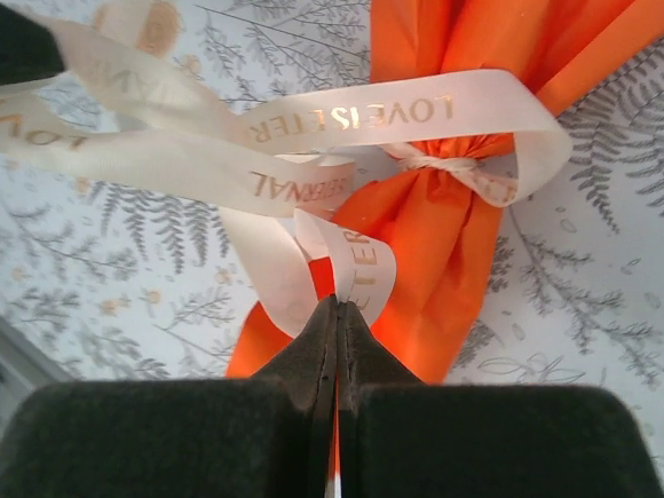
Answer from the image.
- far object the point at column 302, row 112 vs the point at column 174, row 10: The point at column 174, row 10.
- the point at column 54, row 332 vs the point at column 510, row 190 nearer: The point at column 510, row 190.
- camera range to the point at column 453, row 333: 0.19 m.
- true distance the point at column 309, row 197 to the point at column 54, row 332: 0.27 m.
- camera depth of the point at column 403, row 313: 0.19 m.
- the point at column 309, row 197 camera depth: 0.19 m.
